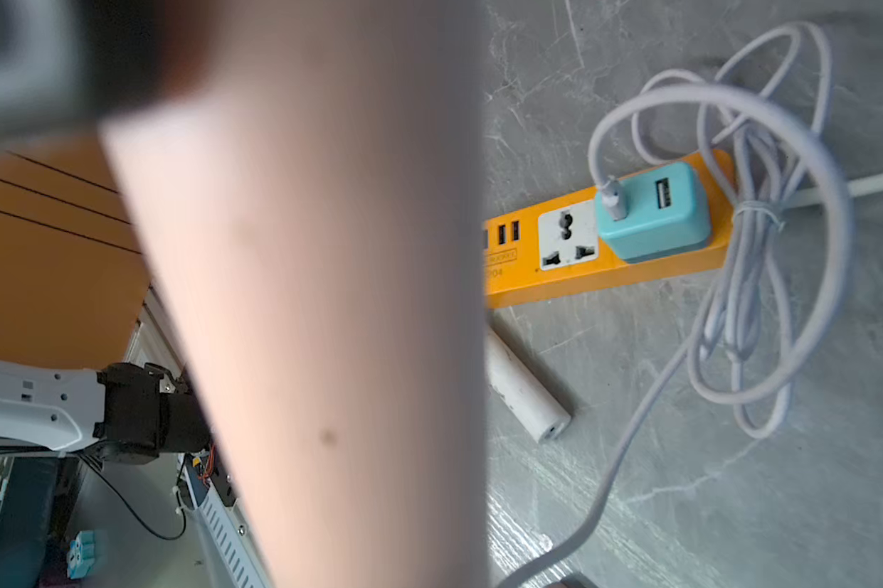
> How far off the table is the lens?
300 mm
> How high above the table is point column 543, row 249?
29 mm
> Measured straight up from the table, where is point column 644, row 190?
74 mm
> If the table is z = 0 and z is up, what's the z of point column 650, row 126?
0 mm
